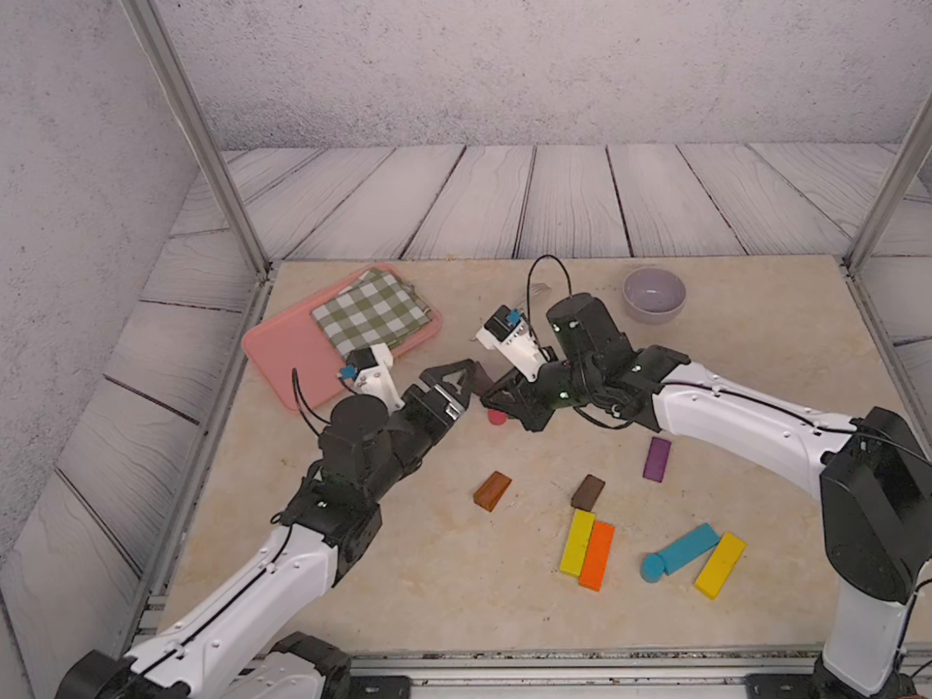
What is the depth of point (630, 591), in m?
0.843
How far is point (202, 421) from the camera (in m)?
1.066
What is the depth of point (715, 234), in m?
1.231
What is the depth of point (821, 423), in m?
0.517
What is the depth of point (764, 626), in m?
0.814
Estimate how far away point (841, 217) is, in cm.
120.1
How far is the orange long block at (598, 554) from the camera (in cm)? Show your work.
Physical size ≈ 9.0 cm
Edges: (589, 587), (607, 522)
Size in the image = √((607 − 589)² + (587 − 522)²) = 67 px
Focal length ≈ 630 px
Depth = focal length × physical size / size in the image = 630 × 9.0 / 67 = 84.6 cm
